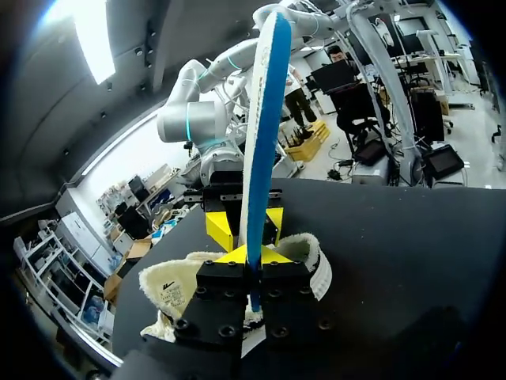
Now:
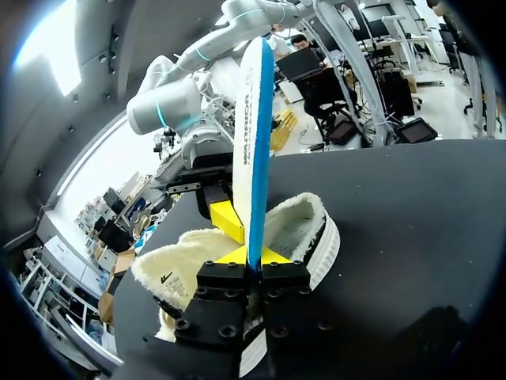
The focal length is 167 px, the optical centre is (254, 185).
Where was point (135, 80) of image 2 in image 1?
[172, 74]
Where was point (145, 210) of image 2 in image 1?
[168, 204]
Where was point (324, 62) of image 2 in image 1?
[358, 78]
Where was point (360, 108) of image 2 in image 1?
[392, 126]
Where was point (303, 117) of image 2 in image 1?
[336, 130]
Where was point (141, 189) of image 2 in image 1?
[167, 181]
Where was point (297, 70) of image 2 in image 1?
[332, 82]
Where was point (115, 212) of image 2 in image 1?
[139, 199]
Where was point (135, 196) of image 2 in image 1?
[160, 187]
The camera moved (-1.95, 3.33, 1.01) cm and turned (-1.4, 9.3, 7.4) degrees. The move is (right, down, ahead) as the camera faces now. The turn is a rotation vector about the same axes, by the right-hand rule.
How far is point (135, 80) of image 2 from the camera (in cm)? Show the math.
Same point in image 1: (172, 74)
Lens distortion: too large to triangulate
Depth ~ 299.2 cm
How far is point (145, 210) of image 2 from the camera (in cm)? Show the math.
Same point in image 1: (168, 204)
Lens distortion: too large to triangulate
Depth ~ 122.3 cm
